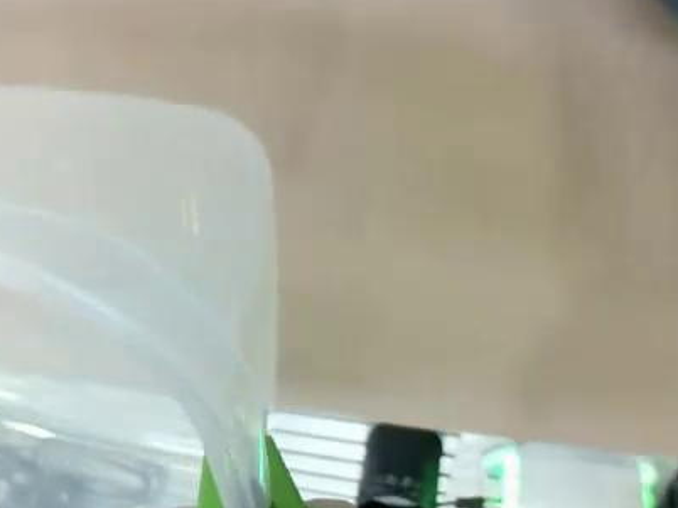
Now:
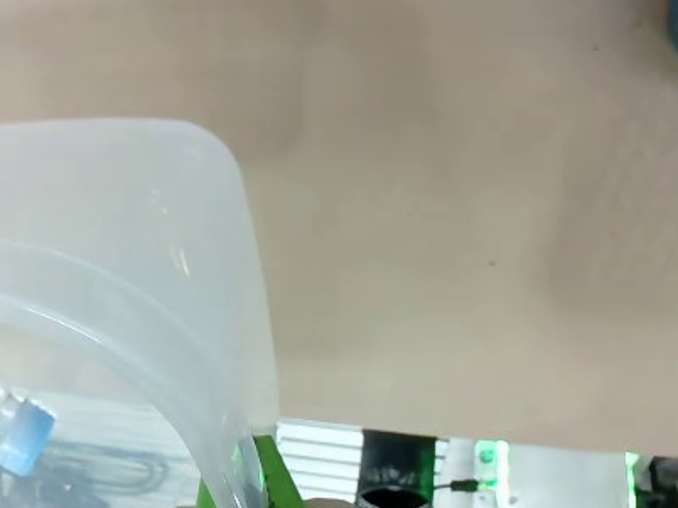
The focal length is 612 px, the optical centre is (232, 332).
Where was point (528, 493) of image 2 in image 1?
[537, 507]
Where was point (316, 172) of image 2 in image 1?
[299, 124]
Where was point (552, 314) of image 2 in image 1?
[553, 284]
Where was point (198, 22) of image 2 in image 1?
out of view
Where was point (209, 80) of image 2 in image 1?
[194, 30]
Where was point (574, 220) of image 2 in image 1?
[570, 175]
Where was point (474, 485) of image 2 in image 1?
[480, 502]
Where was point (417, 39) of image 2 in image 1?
out of view
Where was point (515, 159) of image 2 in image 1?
[504, 107]
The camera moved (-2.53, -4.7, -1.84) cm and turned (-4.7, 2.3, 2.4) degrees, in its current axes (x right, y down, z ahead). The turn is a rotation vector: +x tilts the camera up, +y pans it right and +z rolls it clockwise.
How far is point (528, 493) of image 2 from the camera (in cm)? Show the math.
In image 1: (537, 507)
Lens distortion: too large to triangulate
Depth by eye ≈ 50.3 cm
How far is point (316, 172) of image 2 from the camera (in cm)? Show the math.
In image 1: (299, 124)
Lens distortion: too large to triangulate
Depth by eye ≈ 30.1 cm
